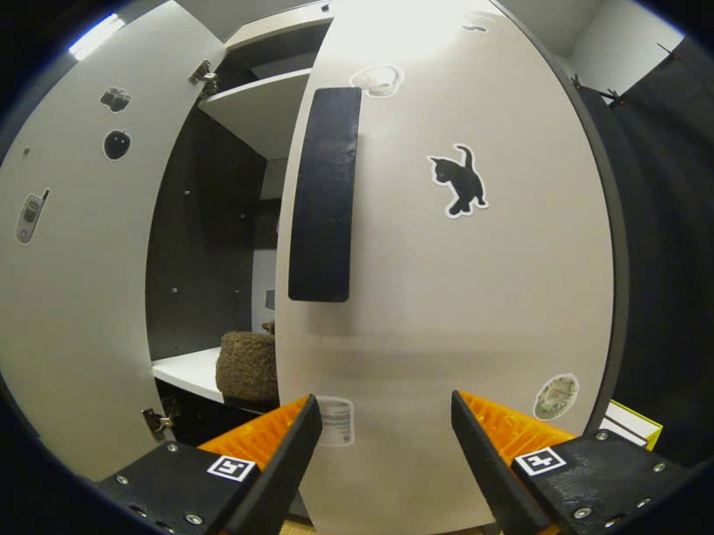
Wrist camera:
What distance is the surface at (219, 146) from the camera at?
44.4 cm
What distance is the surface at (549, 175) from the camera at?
15.6 cm
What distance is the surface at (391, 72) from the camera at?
17.6 cm
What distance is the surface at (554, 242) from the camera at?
15.2 cm
